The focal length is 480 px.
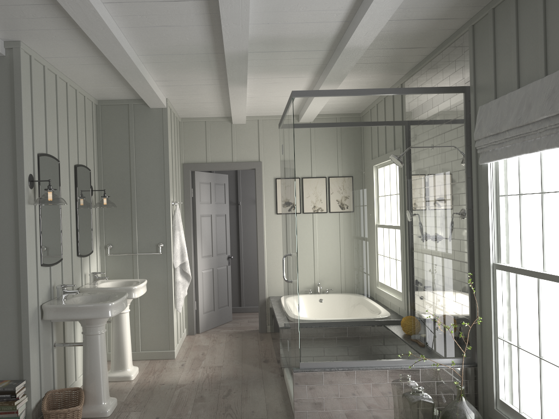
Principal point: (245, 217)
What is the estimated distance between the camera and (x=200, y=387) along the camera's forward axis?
14.1 feet

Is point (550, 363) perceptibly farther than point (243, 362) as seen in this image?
No

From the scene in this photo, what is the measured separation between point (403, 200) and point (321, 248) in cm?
65

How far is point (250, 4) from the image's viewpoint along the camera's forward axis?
2.89 meters

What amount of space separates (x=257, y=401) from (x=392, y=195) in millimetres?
1985

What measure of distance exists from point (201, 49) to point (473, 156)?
2088mm

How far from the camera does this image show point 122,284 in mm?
4826

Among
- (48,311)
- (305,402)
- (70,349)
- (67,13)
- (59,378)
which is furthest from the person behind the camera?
(70,349)

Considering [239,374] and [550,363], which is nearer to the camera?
[550,363]

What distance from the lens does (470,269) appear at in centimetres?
330

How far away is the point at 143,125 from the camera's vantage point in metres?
5.15

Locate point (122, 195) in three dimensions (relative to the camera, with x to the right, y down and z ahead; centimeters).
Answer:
(-131, -23, 515)

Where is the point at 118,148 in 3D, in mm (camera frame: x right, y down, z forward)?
(-1355, -736, 5149)

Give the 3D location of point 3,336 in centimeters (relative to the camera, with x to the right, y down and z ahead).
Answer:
(-171, 84, 339)

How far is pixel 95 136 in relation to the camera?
509 centimetres

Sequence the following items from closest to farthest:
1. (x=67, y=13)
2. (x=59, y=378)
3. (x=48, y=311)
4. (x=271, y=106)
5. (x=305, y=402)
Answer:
1. (x=67, y=13)
2. (x=305, y=402)
3. (x=48, y=311)
4. (x=59, y=378)
5. (x=271, y=106)

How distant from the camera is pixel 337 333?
10.9ft

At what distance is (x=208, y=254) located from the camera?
21.1ft

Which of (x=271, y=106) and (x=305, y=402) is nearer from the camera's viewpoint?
(x=305, y=402)

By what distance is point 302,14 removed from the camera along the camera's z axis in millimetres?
3052

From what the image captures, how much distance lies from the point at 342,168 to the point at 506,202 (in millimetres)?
1027

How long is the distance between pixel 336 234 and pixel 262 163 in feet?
9.85

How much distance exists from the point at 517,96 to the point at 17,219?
3.25 m
